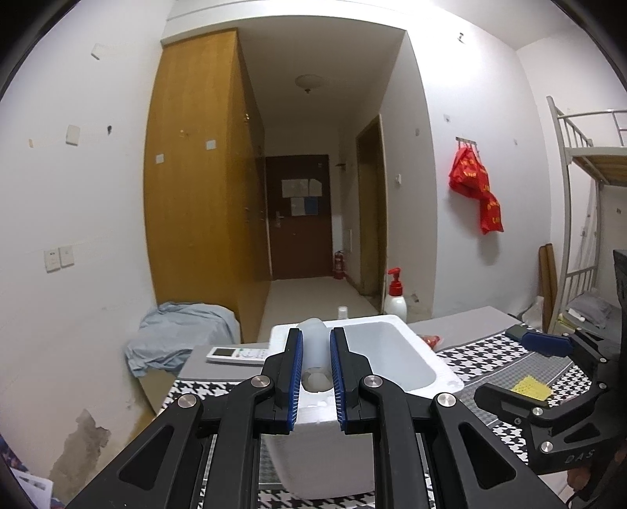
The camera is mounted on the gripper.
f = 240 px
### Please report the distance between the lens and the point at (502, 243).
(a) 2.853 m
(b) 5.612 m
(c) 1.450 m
c

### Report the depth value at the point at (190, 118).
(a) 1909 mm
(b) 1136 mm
b

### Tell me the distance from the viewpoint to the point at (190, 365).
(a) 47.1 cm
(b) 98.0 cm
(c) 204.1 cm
a

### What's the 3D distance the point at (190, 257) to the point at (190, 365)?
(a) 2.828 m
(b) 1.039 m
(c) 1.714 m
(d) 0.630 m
b

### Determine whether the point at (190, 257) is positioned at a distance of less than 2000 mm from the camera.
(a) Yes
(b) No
a

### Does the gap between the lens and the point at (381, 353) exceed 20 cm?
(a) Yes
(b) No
a

